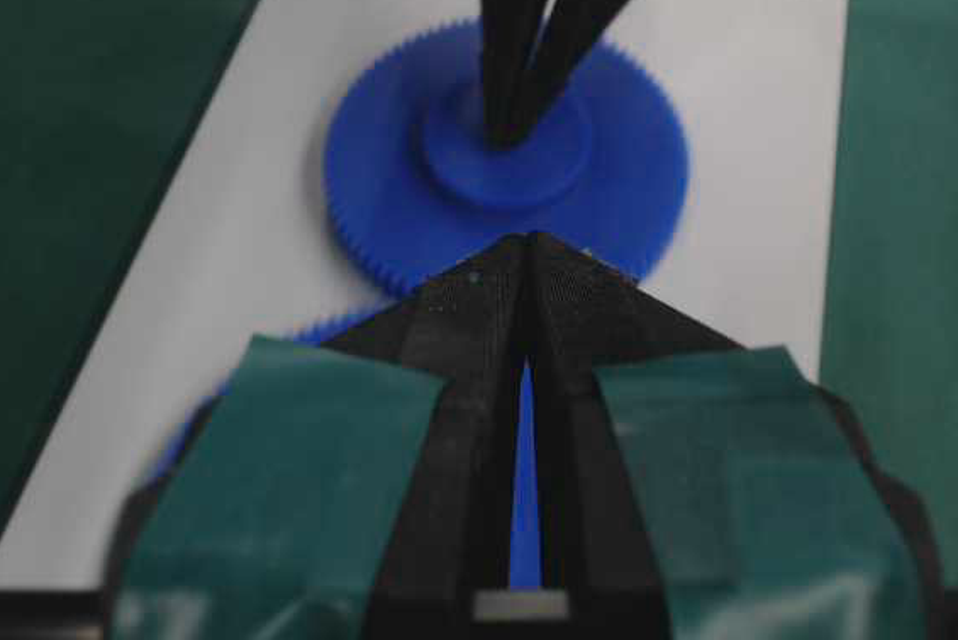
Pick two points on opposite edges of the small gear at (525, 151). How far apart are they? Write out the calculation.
Physical size ≈ 12.2 cm
Opposite edges: (325, 166), (685, 140)
Size in the image = √((685 − 325)² + (166 − 140)²) = 361 px
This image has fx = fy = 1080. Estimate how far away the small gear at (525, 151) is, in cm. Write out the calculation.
Depth = focal length × physical size ÷ size in the image = 1080 × 12.2 ÷ 361 = 36.5 cm
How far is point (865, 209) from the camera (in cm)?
37.4
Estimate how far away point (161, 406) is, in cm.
32.3
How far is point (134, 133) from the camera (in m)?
0.388
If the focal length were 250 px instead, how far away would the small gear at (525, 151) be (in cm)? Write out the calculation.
Depth = focal length × physical size ÷ size in the image = 250 × 12.2 ÷ 361 = 8.4 cm
